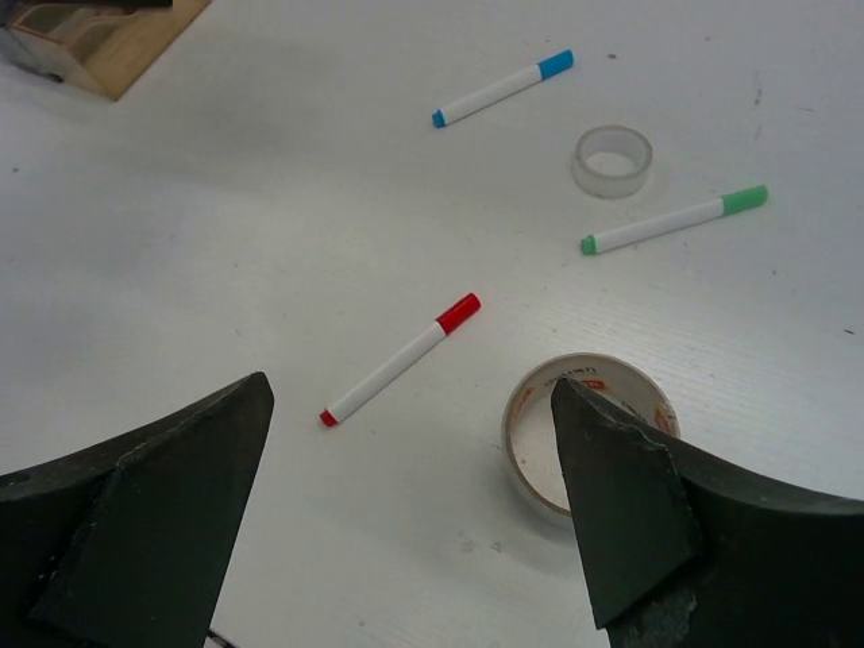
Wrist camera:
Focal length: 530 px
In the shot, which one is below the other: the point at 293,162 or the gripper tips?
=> The gripper tips.
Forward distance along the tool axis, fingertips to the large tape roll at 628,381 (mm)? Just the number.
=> 77
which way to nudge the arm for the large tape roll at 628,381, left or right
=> right
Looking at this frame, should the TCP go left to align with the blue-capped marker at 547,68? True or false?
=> False.
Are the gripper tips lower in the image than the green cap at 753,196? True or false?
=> True.
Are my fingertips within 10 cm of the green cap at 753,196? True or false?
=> False.
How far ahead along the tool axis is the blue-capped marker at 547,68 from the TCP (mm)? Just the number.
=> 344
